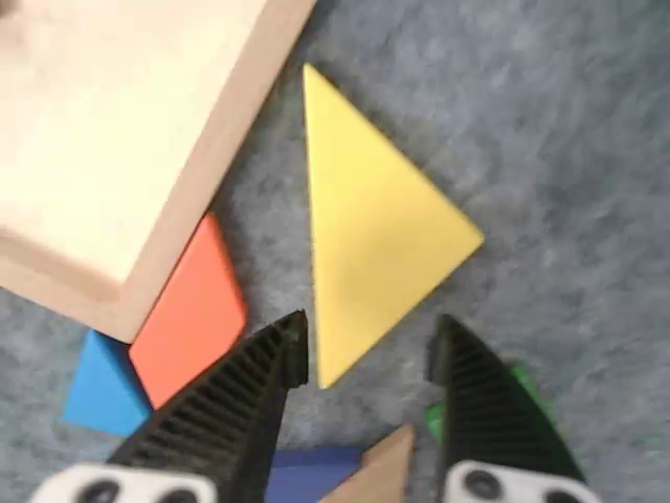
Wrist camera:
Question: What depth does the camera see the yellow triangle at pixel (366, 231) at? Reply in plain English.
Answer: I'd estimate 0.136 metres.

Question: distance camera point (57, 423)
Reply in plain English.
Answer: Close to 0.162 metres.

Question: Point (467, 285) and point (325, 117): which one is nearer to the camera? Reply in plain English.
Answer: Point (325, 117) is closer to the camera.

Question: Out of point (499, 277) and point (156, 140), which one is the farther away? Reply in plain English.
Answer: Point (499, 277) is the more distant one.

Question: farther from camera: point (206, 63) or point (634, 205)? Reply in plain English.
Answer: Point (634, 205) is farther.

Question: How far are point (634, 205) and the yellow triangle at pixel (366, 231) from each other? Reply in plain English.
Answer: Approximately 0.085 metres.

